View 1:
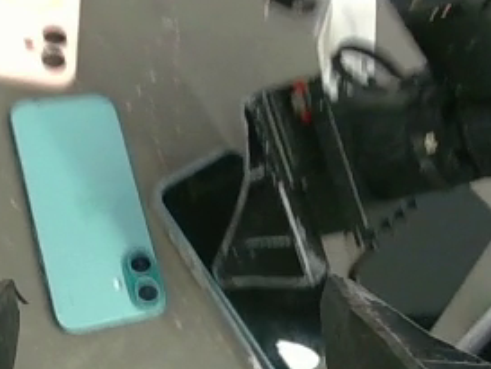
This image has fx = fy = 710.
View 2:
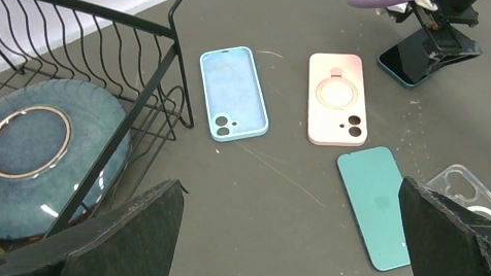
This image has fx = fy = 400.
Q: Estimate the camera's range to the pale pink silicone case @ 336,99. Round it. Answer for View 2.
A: 21 inches
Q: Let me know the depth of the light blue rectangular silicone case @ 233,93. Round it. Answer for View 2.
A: 22 inches
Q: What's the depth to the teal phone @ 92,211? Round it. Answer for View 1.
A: 17 inches
